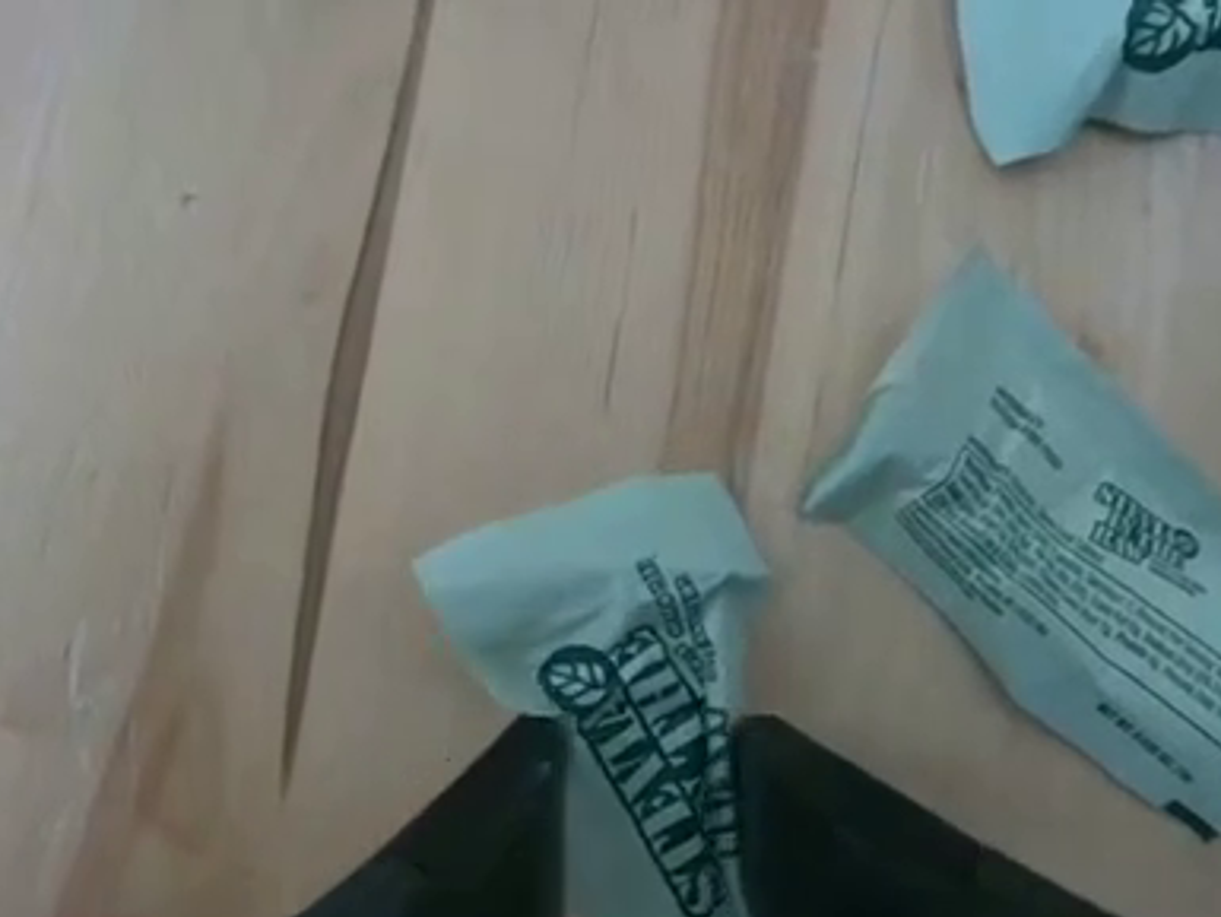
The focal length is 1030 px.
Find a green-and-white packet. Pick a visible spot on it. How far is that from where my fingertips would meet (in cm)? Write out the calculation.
Where the fingertips would meet: pixel (655, 760), depth ≈ 11.0 cm
Green-and-white packet: pixel (1006, 480), depth ≈ 10.7 cm
Forward = object depth − fingertip depth = 10.7 − 11.0 = -0.3 cm
Right of the fingertips ≈ 3.6 cm
Down from the fingertips ≈ -3.0 cm
Distance = √(forward² + right² + down²) = √((-0.3)² + 3.6² + (-3.0)²) = 4.7 cm
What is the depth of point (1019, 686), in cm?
10.8
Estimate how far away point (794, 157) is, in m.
0.113
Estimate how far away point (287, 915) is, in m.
0.110
